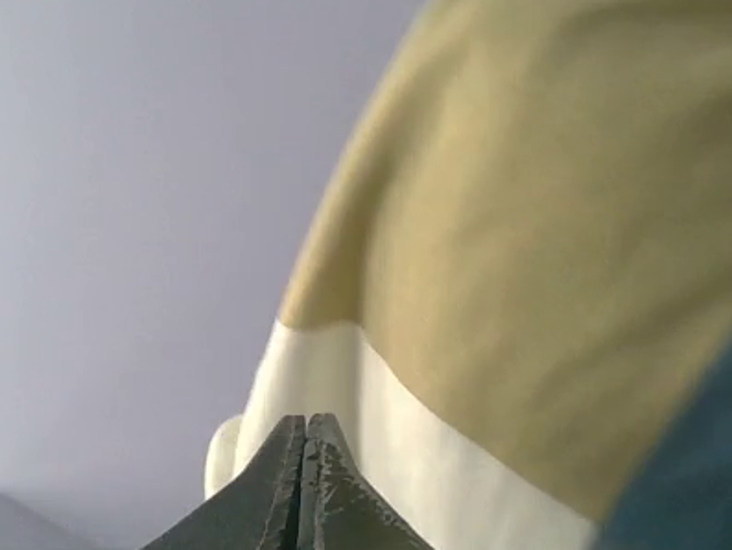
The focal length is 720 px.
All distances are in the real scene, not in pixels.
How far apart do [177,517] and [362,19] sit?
506 millimetres

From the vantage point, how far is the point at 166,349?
2.243ft

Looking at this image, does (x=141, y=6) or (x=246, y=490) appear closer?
(x=246, y=490)

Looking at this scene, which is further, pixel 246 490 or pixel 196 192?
pixel 196 192

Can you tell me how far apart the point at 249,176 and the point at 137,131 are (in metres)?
0.112

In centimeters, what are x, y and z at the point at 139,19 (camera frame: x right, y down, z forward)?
(-19.8, -22.2, 62.8)

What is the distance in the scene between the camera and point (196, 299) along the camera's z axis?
2.204 feet

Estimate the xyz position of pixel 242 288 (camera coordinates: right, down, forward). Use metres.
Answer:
(-0.115, 0.013, 0.663)

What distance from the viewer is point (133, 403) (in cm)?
69.9

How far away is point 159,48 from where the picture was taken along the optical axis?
2.068ft

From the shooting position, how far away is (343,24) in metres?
0.607

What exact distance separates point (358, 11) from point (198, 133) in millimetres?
176

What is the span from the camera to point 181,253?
2.186 feet

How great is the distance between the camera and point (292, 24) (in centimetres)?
61.5

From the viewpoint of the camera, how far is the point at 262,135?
634mm

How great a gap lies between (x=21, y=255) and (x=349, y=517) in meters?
0.693

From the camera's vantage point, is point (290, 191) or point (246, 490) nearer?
point (246, 490)

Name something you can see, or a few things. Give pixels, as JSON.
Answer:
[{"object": "pillowcase", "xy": [616, 209]}]
